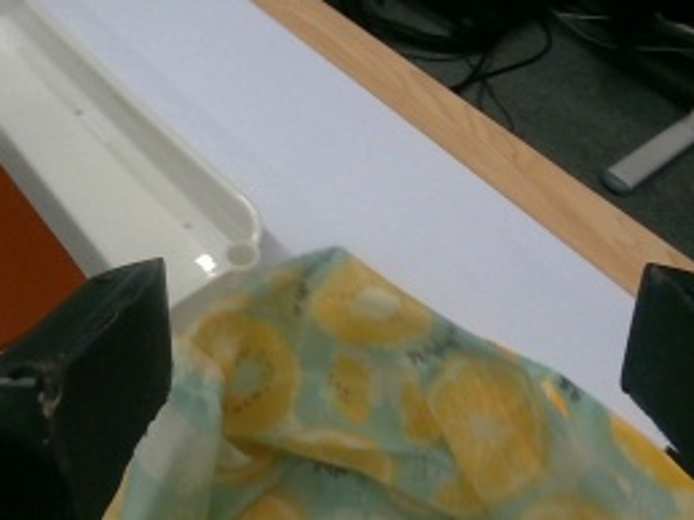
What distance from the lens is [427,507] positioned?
9.15 inches

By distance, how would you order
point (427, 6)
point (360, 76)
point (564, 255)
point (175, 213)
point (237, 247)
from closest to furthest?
point (237, 247) → point (175, 213) → point (564, 255) → point (360, 76) → point (427, 6)

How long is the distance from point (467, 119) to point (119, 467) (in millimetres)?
408

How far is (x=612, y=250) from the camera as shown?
37.7cm

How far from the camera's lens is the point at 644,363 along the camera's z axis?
0.090m

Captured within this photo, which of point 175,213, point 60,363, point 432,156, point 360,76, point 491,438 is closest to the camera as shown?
point 60,363

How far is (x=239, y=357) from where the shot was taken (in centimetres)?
22.0

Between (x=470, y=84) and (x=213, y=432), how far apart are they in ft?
4.952

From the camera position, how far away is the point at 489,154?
42.0 cm

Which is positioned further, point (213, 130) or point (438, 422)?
point (213, 130)

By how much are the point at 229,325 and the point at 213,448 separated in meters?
0.042

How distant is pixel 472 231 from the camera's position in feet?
1.138

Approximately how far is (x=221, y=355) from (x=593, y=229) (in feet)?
0.946

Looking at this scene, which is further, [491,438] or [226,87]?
[226,87]

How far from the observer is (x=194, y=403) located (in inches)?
6.60

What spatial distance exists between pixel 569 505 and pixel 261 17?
1.316 feet

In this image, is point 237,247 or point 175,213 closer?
point 237,247

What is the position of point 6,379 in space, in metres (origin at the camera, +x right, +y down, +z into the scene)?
(-0.036, 0.013, 0.060)

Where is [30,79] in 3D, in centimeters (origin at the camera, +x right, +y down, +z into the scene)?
(-20.1, -11.5, 36.8)

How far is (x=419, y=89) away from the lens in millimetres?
458

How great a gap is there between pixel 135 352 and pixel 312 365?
16.0 cm

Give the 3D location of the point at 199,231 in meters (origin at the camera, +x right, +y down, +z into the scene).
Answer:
(-0.078, -0.015, 0.309)

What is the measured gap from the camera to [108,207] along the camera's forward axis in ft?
1.026
